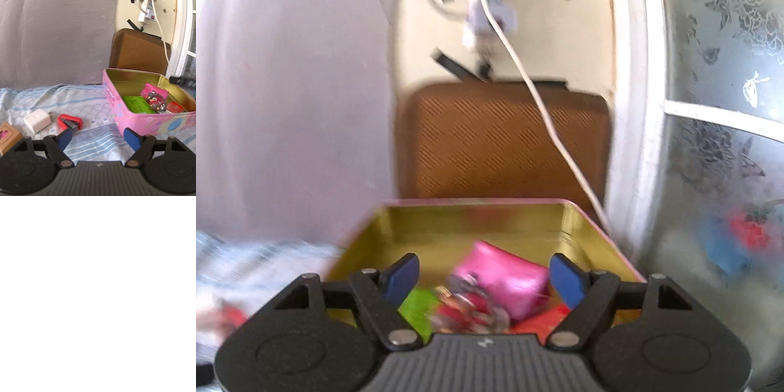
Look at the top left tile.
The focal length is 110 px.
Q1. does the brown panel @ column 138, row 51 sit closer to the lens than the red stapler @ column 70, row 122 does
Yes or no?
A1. No

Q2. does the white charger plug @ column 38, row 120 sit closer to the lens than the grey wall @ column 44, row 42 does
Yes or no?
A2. Yes

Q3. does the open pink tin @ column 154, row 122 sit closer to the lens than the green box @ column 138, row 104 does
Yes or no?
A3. Yes

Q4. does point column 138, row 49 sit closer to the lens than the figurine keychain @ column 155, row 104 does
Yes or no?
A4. No

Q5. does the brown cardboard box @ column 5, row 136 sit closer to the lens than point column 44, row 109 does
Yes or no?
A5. Yes

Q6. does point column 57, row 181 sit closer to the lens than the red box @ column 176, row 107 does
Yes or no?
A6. Yes

